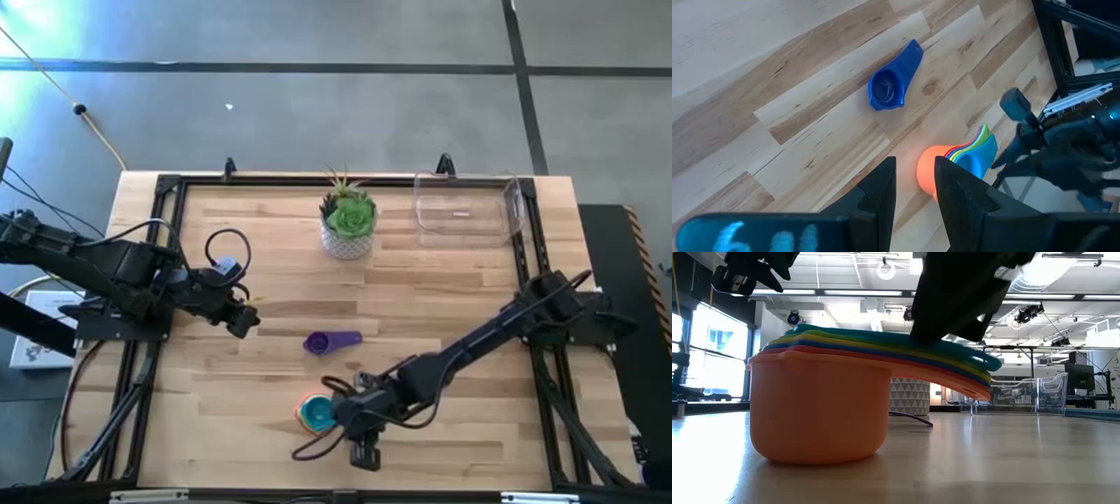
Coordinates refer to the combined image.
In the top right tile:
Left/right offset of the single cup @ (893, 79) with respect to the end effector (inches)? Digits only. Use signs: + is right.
-0.7

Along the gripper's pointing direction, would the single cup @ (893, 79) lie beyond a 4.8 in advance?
Yes.

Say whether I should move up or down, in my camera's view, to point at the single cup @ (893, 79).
up

